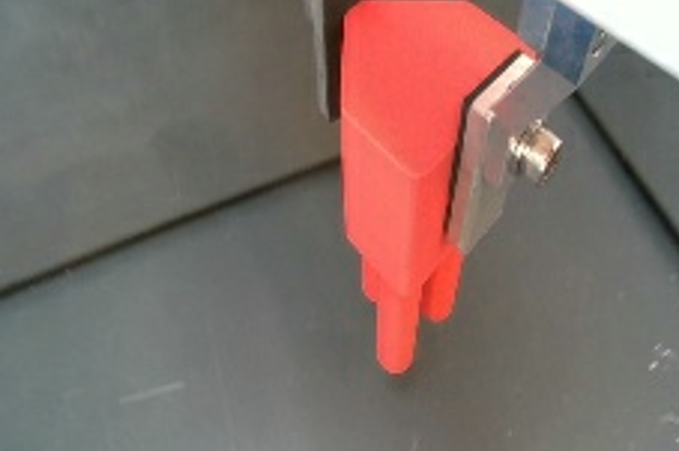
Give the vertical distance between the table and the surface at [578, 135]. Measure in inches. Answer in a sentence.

It's 0.0 inches up.

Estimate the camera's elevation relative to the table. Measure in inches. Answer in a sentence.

It's 8.5 inches up.

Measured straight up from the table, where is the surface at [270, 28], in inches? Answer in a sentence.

It's 2.2 inches up.

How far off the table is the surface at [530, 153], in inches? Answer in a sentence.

It's 5.3 inches up.

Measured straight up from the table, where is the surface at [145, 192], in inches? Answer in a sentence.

Its height is 0.8 inches.

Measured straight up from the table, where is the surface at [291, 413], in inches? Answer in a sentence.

It's 0.0 inches up.

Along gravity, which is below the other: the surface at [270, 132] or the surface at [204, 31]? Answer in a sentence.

The surface at [270, 132] is lower.

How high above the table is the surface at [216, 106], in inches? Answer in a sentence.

Its height is 1.5 inches.

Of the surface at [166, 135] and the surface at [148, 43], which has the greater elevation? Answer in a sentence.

It's the surface at [148, 43].

